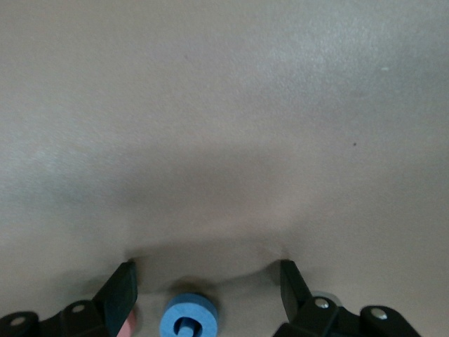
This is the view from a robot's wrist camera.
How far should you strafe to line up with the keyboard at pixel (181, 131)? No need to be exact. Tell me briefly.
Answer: I'd need a view that shows the keyboard, and this one doesn't.
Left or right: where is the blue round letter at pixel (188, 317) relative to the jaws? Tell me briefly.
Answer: I'm going with left.
